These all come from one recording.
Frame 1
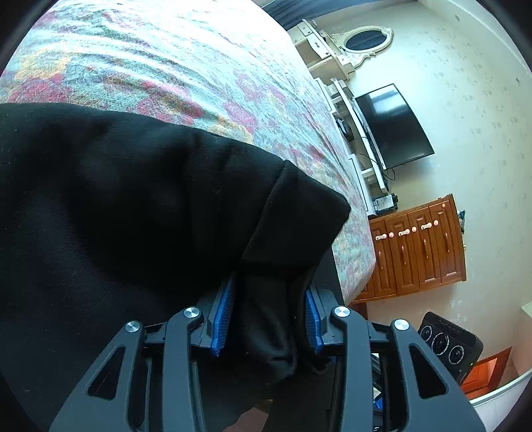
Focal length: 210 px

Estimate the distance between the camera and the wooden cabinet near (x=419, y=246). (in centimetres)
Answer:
Roughly 119.1 centimeters.
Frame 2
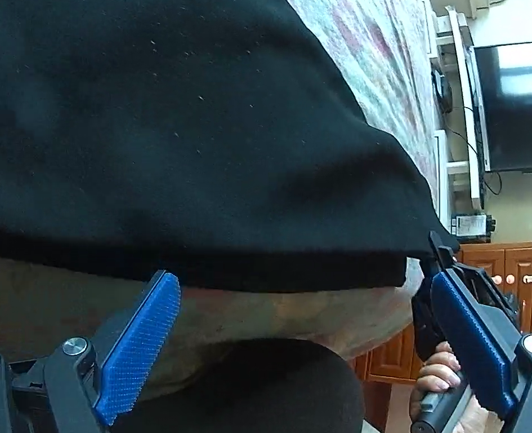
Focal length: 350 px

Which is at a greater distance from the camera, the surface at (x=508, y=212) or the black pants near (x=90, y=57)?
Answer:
The surface at (x=508, y=212).
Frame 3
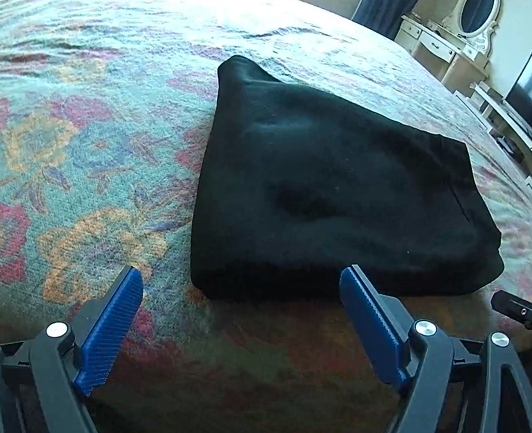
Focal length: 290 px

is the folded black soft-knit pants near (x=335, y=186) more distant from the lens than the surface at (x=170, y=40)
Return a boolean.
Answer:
False
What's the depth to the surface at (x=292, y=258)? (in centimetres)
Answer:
Roughly 14.0 centimeters.
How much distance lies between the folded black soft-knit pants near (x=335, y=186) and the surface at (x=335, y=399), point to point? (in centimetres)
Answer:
Roughly 13.2 centimeters.
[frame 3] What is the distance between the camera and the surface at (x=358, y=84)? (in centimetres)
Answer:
Roughly 51.0 centimeters.
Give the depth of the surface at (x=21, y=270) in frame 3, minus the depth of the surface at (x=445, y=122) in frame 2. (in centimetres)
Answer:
-158.3 centimeters.
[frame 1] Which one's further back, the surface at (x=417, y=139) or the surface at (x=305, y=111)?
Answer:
The surface at (x=417, y=139).
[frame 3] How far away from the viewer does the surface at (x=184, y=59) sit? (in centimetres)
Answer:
Roughly 34.5 centimeters.
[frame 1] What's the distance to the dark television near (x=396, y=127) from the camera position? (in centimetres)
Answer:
Roughly 142.7 centimeters.
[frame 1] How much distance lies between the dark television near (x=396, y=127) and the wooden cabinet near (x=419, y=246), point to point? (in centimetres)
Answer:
Roughly 107.6 centimeters.
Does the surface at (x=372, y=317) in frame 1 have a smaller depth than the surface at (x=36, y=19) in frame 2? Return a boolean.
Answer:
False
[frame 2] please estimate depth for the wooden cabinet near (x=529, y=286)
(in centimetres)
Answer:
Roughly 111.2 centimeters.
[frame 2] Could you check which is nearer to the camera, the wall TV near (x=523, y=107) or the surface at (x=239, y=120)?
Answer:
The surface at (x=239, y=120).
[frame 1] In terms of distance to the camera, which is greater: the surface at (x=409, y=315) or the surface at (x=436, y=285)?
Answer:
The surface at (x=409, y=315).
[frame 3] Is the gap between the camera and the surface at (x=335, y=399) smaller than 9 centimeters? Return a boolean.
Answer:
False
